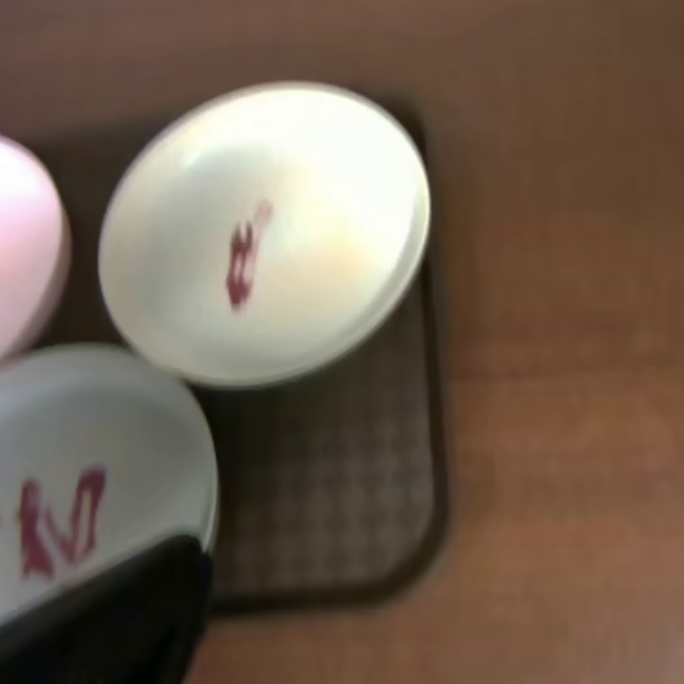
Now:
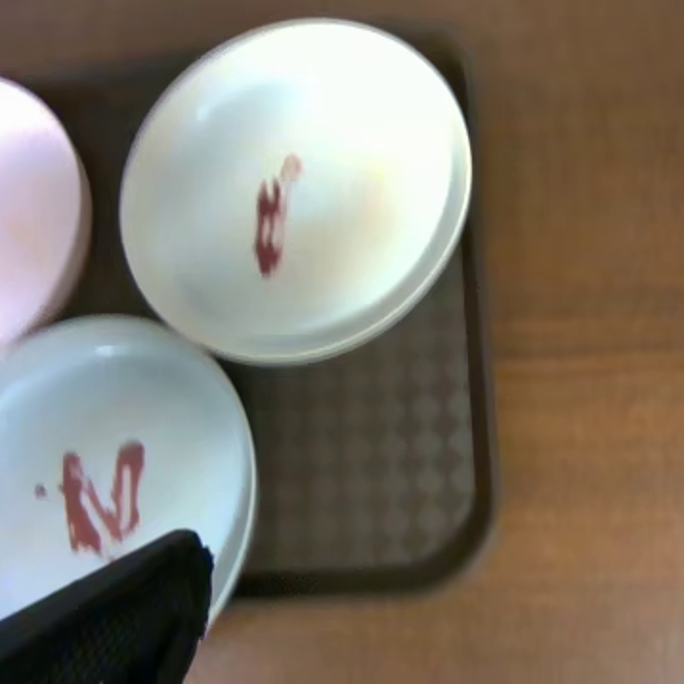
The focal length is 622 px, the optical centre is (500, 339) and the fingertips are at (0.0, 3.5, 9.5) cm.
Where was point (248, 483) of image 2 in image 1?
[209, 505]
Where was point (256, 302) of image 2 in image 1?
[227, 332]
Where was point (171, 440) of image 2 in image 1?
[134, 465]
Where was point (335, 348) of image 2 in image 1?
[299, 371]
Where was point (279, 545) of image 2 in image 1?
[241, 565]
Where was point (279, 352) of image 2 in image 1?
[247, 377]
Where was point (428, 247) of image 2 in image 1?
[388, 279]
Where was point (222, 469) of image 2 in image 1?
[185, 492]
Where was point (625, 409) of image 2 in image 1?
[577, 424]
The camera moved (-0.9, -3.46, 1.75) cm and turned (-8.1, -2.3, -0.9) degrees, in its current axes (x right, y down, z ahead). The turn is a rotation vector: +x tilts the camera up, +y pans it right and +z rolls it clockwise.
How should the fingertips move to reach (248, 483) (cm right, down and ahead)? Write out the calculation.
Match in image 1: (209, 505)
Lens distortion: small
Corrected for the turn = (209, 505) rotated by (8.1, 2.3, 0.9) degrees = (244, 407)
Shift in y = 407 - 483 = -76 px
Pixels from centre = 407 - 339 = 68 px
Depth = (focal length * move down - pixels from centre * move ahead) / shift = (622 * (-3.46) - 68 * 1.75) / (-76) = (-2152.12 - 119) / (-76) = -2271.12 / (-76) = 29.9 cm
Right of the camera = (x - centre x) * depth / focal length = (248 - 500) * 29.9 / 622 = -12.1 cm
Down from the camera = (y - centre y) * depth / focal length = (483 - 339) * 29.9 / 622 = 6.9 cm
Offset = (right, down, depth) - fingertips = (-12.1, 6.9, 29.9) - (0.0, 3.5, 9.5) = (-12.1, 3.4, 20.4) cm
Would the fingertips close on that exact spot? no
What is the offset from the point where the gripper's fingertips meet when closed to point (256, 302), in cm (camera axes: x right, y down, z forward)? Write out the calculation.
Match in image 1: (227, 332)
Lens distortion: small
Corrected for the turn = (227, 332) rotated by (8.1, 2.3, 0.9) degrees = (254, 240)
Shift in y = 240 - 302 = -62 px
Pixels from centre = 240 - 339 = -99 px
Depth = (focal length * move down - pixels from centre * move ahead) / shift = (622 * (-3.46) - (-99) * 1.75) / (-62) = (-2152.12 - (-173.25)) / (-62) = -1978.87 / (-62) = 31.9 cm
Right of the camera = (x - centre x) * depth / focal length = (256 - 500) * 31.9 / 622 = -12.5 cm
Down from the camera = (y - centre y) * depth / focal length = (302 - 339) * 31.9 / 622 = -1.9 cm
Offset = (right, down, depth) - fingertips = (-12.5, -1.9, 31.9) - (0.0, 3.5, 9.5) = (-12.5, -5.4, 22.4) cm
Would the fingertips close on that exact spot? no
